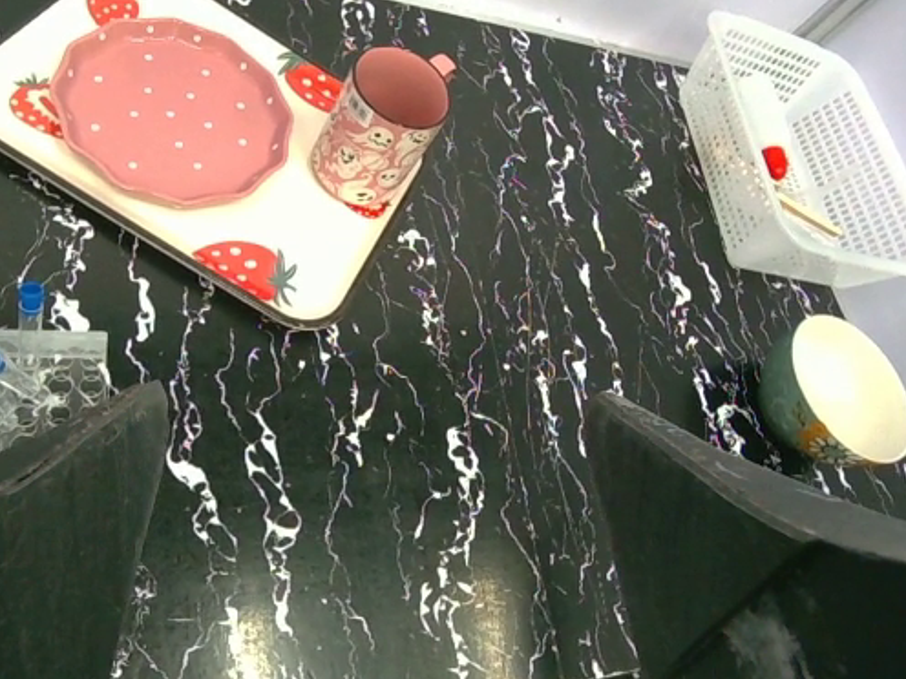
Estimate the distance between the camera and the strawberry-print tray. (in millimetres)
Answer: 599 mm
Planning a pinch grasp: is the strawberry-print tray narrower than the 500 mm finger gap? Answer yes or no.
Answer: yes
